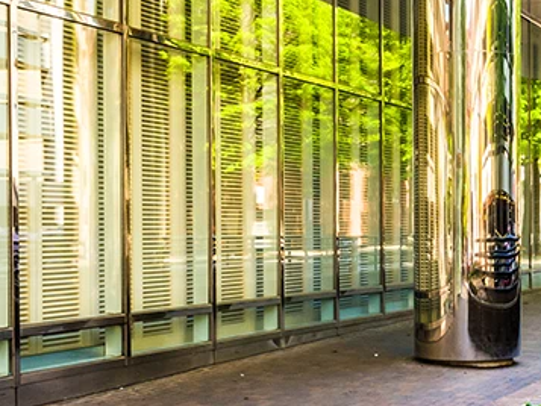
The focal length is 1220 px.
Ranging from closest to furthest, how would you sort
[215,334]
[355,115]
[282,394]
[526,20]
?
[282,394], [215,334], [355,115], [526,20]

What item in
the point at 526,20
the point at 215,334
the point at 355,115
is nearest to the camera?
the point at 215,334

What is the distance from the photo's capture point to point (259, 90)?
46.0 ft

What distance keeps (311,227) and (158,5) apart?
4.05m

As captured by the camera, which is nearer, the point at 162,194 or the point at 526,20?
the point at 162,194

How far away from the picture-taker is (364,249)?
16757 millimetres

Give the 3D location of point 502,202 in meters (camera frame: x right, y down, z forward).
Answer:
(2.28, -0.01, 11.88)

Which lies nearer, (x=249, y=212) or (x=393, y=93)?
(x=249, y=212)

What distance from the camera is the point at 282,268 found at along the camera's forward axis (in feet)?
47.1

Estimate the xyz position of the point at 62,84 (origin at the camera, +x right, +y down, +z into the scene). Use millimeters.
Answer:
(-1785, -1031, 10966)

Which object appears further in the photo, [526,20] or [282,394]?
[526,20]

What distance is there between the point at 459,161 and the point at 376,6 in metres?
6.00

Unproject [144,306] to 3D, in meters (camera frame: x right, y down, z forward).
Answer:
(-1.18, 0.99, 11.85)

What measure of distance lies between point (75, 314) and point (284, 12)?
523 cm

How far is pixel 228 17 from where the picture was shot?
44.0 ft

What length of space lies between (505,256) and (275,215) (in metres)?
3.33

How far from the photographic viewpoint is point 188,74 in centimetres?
1270

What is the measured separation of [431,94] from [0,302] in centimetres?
457

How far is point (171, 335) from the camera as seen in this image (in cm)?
1231

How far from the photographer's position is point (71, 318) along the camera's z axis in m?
10.9

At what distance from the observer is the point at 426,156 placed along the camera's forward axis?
39.3 ft

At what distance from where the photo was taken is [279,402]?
10228mm

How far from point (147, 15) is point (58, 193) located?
222 cm
